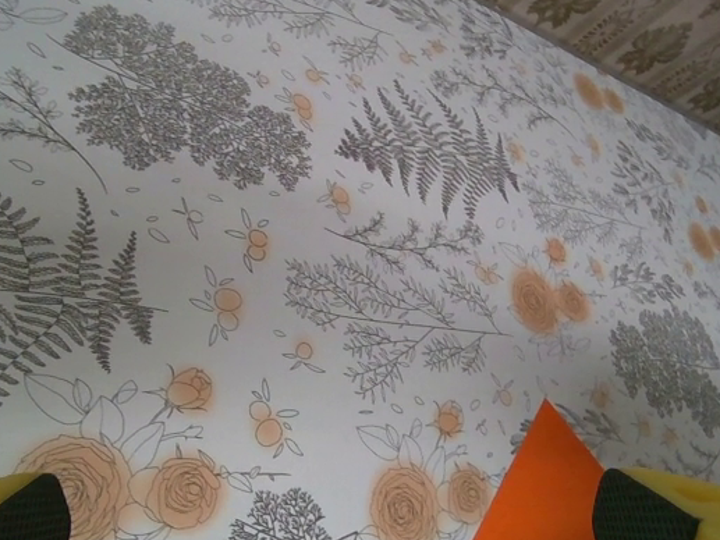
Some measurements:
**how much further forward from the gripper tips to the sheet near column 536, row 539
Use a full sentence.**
Counting only the direction the gripper points, the sheet near column 536, row 539 is ahead of the jaw tips by 13.5 centimeters.

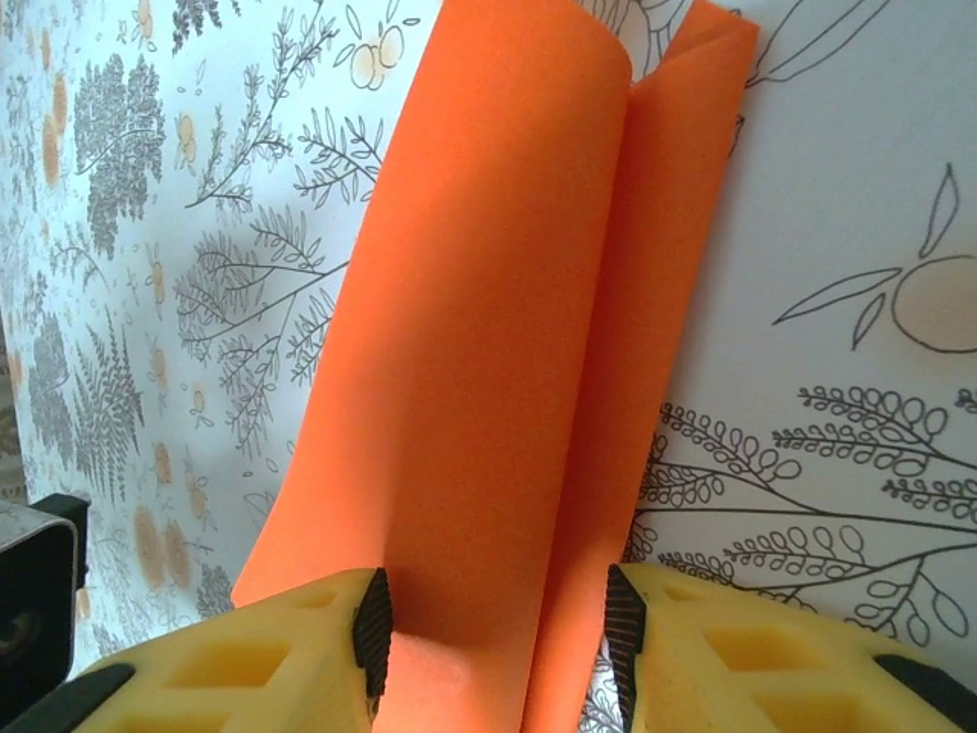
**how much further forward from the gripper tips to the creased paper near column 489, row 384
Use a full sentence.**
Counting only the direction the gripper points, the creased paper near column 489, row 384 is ahead of the jaw tips by 0.9 centimeters.

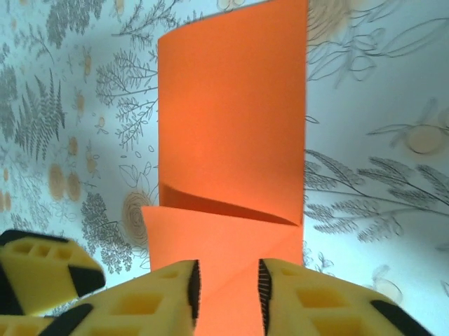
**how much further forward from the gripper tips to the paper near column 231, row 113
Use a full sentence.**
Counting only the direction the gripper points, the paper near column 231, row 113 is ahead of the jaw tips by 7.4 centimeters.

